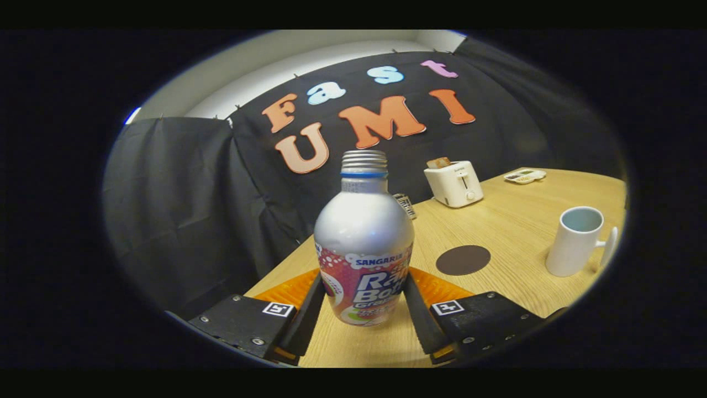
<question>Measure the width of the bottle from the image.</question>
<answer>0.059 metres</answer>
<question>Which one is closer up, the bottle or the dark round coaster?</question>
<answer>The bottle</answer>
